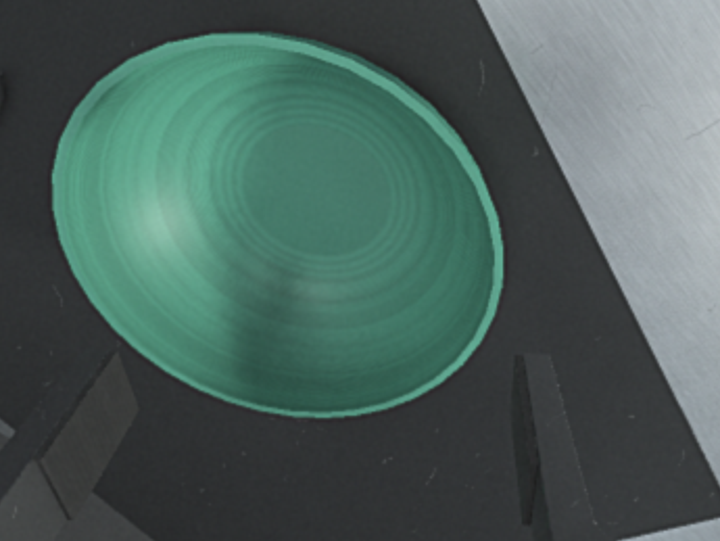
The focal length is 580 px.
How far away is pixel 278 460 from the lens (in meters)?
0.37

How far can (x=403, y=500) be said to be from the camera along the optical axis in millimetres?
372

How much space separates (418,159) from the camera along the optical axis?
224 mm

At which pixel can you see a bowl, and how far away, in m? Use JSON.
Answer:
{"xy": [278, 224], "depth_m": 0.264}

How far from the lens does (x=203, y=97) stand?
22.0cm

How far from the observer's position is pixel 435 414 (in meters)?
0.32

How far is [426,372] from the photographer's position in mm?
235

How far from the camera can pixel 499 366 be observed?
0.963 feet

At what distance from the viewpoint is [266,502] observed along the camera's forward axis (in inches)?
15.64
